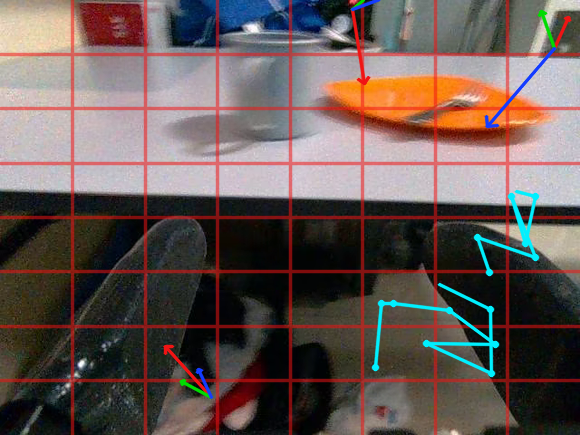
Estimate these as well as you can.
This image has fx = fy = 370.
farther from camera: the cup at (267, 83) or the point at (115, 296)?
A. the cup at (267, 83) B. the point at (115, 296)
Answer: A
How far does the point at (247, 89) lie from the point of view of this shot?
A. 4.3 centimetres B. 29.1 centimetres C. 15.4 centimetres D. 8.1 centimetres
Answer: B
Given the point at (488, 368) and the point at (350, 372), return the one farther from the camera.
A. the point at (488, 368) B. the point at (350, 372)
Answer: B
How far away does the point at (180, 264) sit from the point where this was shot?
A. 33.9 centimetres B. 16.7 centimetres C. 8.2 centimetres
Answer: C
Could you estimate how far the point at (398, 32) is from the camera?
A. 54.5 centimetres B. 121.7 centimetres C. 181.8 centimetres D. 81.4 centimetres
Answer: B
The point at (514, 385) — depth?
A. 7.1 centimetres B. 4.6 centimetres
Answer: A
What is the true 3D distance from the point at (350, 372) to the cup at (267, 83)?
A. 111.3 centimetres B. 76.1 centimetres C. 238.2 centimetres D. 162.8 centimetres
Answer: B
